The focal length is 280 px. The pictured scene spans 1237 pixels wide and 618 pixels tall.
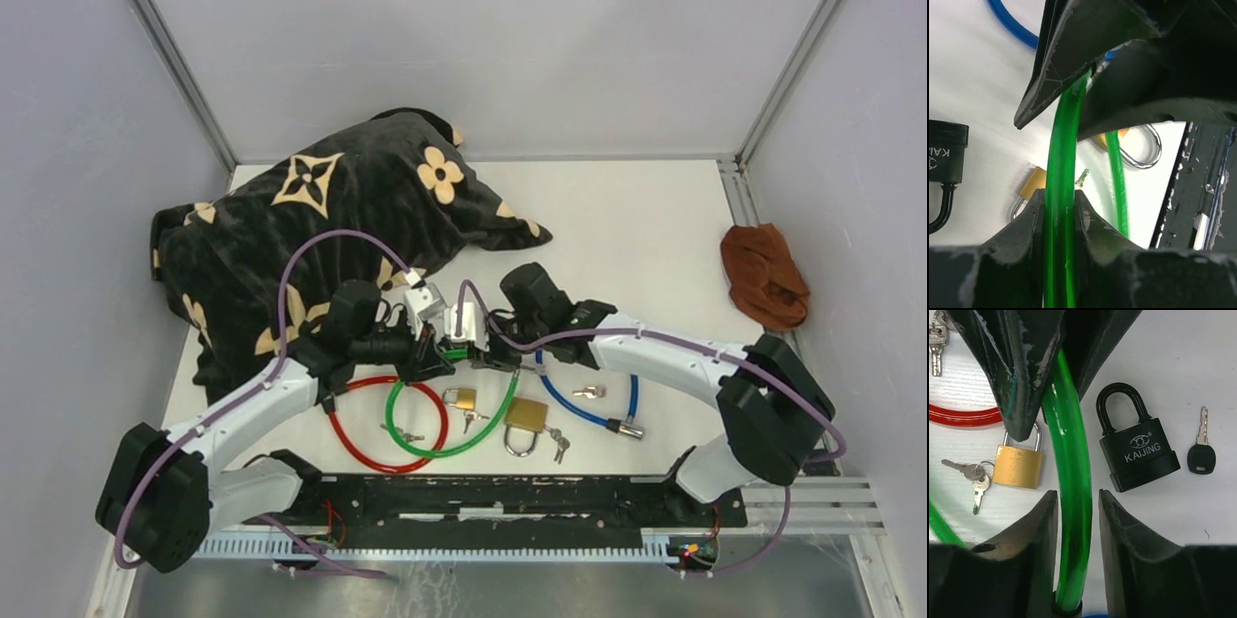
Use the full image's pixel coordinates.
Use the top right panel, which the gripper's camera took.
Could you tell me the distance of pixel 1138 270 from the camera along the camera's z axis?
0.033 metres

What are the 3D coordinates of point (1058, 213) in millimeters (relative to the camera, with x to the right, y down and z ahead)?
(-9, 22, 101)

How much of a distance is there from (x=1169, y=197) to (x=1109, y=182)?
0.077 m

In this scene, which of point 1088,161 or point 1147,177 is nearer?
point 1088,161

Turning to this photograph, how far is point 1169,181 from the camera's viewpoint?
1.054ft

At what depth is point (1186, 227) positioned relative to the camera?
31.6cm

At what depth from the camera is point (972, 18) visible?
0.861ft

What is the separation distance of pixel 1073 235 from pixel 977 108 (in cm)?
20.3

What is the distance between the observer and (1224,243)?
0.330m

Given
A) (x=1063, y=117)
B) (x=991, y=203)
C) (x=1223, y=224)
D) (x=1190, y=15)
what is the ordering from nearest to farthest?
(x=1190, y=15)
(x=1063, y=117)
(x=991, y=203)
(x=1223, y=224)

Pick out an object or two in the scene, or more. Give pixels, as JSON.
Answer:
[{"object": "glossy green plastic-sheathed cable", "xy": [1061, 160]}]

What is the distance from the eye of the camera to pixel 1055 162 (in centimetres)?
11.9

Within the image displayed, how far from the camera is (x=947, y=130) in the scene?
20.8 cm

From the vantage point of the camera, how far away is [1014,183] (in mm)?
249

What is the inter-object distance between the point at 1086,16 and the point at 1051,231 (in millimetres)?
63

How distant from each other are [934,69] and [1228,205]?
354mm

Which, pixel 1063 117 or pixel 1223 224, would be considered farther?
pixel 1223 224

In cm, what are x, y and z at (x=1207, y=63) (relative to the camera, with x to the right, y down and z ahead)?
(4.0, -2.9, 9.1)
